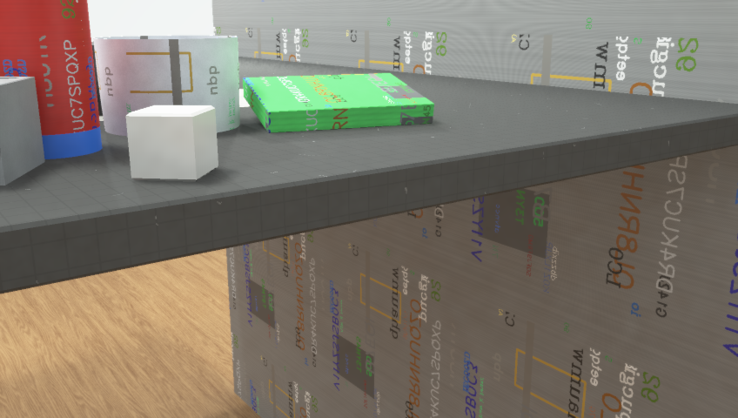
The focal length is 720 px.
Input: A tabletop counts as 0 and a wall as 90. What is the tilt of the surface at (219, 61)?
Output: 89°
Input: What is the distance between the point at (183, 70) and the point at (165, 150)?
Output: 15.6 cm
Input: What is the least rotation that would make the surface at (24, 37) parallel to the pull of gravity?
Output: 0°
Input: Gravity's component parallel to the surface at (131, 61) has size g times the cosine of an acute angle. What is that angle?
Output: 1°
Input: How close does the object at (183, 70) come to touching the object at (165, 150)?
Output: 11.0 cm
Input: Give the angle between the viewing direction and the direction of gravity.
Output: 75°
